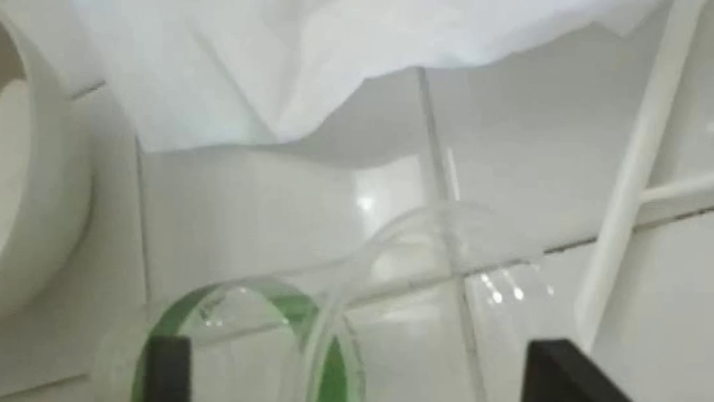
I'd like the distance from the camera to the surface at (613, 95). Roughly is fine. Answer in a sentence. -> The surface at (613, 95) lies at roughly 10 inches from the camera.
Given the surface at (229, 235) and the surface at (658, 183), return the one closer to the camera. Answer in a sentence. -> Between the surface at (229, 235) and the surface at (658, 183), the lens is nearest to the surface at (658, 183).
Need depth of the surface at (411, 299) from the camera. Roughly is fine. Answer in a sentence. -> The camera sees the surface at (411, 299) at a depth of 11 inches.
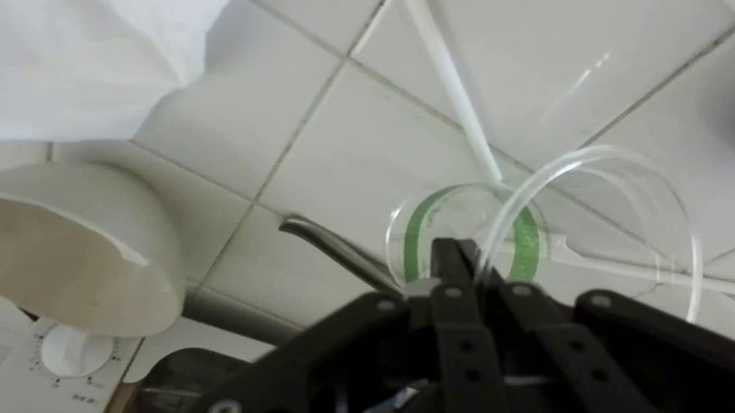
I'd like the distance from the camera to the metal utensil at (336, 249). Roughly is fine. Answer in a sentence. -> The metal utensil at (336, 249) lies at roughly 11 inches from the camera.
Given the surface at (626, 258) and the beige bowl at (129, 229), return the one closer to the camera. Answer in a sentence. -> Between the surface at (626, 258) and the beige bowl at (129, 229), the lens is nearest to the beige bowl at (129, 229).
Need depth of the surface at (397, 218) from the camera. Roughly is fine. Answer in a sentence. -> The camera sees the surface at (397, 218) at a depth of 11 inches.
